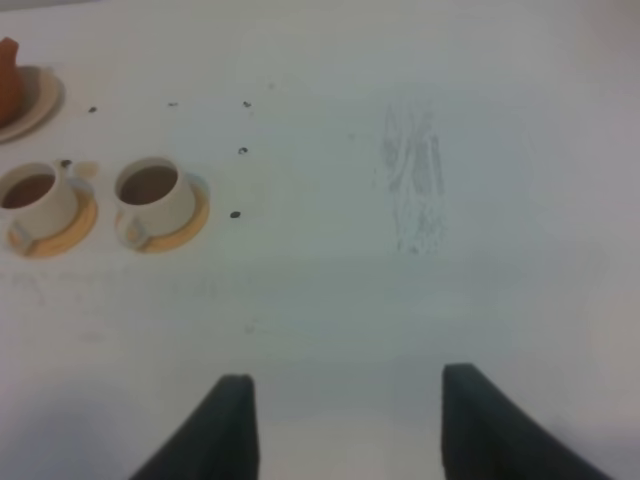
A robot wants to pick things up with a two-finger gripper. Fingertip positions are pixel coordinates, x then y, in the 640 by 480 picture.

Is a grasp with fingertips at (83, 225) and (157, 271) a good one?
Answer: No

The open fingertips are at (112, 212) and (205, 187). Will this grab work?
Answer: Yes

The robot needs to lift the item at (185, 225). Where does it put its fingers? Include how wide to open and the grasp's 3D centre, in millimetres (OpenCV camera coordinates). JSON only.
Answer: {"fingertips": [[110, 231], [206, 188]], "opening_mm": 79, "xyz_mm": [-123, -27, 469]}

